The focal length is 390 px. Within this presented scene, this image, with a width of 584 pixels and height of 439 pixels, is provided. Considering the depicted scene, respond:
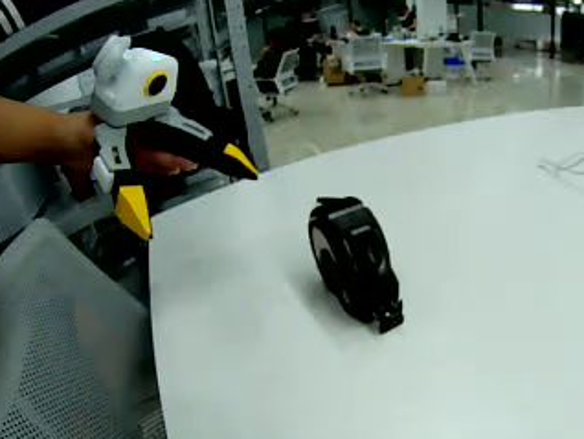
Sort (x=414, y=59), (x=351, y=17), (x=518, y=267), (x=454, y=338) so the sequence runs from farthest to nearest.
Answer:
(x=351, y=17), (x=414, y=59), (x=518, y=267), (x=454, y=338)

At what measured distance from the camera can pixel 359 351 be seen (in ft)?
0.880

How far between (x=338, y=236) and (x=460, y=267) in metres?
0.118

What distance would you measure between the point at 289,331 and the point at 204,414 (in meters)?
0.095

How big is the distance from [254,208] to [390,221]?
0.220 m

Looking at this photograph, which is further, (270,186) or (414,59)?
(414,59)

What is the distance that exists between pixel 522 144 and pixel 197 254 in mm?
524

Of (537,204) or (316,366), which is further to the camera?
(537,204)

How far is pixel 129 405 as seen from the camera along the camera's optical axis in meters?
0.295

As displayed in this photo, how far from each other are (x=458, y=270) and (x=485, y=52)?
4.613 metres

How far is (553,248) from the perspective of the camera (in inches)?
12.18

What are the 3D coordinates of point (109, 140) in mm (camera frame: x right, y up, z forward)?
(-178, 79, 341)

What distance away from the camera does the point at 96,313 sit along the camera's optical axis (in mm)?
347

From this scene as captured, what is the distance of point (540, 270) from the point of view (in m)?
0.289

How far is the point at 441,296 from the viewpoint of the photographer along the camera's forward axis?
11.66 inches

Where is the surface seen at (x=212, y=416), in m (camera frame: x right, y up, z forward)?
(-0.064, -0.135, 0.249)

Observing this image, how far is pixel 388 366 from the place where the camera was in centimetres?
24.9

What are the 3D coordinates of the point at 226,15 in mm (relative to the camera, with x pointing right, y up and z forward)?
(-219, 585, 1010)

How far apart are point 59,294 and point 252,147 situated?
3.109 feet

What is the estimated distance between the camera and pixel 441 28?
15.776ft

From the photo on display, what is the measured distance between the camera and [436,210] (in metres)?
0.421

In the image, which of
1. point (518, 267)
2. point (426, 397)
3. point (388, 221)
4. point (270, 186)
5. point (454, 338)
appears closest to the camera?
point (426, 397)

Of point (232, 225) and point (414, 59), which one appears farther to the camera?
point (414, 59)
